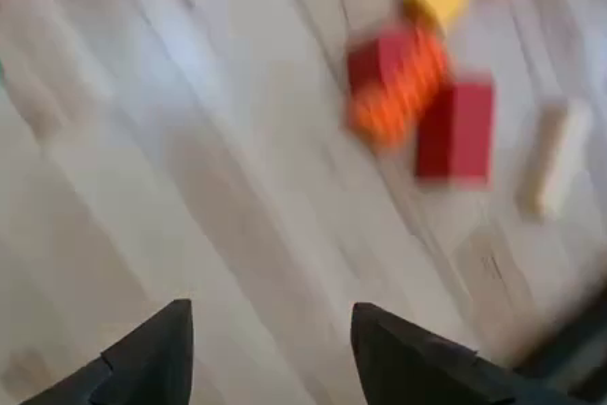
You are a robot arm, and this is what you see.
[request] How big is the sideways gap from the hand to the orange block seen at (387, 108), and which way?
[reply] 0.071 metres right.
[request] Relative to the hand, does the red block seen at (454, 145) fall on the left or right?
[reply] Right.
[request] How much does the wrist need to advance for the fingertips to be even with the red block seen at (454, 145)?
[reply] Roughly 0.161 metres.
[request] Along the gripper's pointing direction, how far is the fingertip plane from the orange block seen at (387, 108)?
[reply] Roughly 0.160 metres.
[request] Vertically, in the gripper's view, how far is the red block seen at (454, 145) from the jaws' center line?
[reply] 0.019 metres up.
[request] Relative to the claw's center line in the wrist camera, how far up or down is the orange block seen at (387, 108)?
[reply] 0.039 metres up.
